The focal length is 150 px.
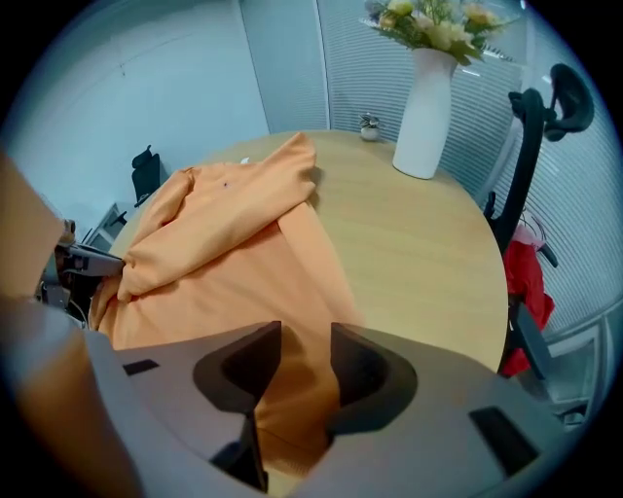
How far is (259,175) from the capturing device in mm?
210

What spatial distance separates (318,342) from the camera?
0.348 ft

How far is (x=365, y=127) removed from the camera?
1.183 feet

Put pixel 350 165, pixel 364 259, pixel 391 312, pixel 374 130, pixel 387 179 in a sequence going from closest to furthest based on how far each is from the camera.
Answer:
pixel 391 312, pixel 364 259, pixel 387 179, pixel 350 165, pixel 374 130

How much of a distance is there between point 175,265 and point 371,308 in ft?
0.696

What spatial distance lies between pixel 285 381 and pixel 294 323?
54 mm

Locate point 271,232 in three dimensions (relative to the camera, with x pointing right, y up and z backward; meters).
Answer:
(-0.043, 0.021, -0.172)

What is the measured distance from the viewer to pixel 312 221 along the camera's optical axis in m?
0.164

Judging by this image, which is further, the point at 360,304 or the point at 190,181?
the point at 190,181

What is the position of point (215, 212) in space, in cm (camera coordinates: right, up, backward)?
(-11.6, 4.8, -16.5)

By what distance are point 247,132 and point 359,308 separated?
2243 mm

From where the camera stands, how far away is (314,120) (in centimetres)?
99.7

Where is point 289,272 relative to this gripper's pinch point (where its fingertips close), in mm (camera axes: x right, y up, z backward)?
(-10, 31, -34)

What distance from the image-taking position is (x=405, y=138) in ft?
0.692

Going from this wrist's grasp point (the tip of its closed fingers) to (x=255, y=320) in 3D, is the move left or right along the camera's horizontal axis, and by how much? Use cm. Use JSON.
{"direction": "left", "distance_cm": 3.7}

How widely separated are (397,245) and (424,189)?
16.5cm

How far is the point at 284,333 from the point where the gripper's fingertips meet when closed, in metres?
0.022

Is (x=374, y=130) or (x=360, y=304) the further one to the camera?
(x=374, y=130)

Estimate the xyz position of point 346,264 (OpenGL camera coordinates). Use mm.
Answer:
(38, -13, -140)

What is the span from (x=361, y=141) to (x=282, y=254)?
18.66 inches

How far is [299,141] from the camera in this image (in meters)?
0.212

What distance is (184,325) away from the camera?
0.367ft

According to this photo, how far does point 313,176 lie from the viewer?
256 mm

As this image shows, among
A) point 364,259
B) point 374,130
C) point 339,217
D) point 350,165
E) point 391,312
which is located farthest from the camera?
point 374,130

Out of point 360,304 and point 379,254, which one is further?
point 379,254

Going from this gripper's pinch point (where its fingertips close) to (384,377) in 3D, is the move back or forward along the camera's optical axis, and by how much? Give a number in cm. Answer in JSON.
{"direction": "back", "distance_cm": 6.0}

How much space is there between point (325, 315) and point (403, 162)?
31.5 centimetres
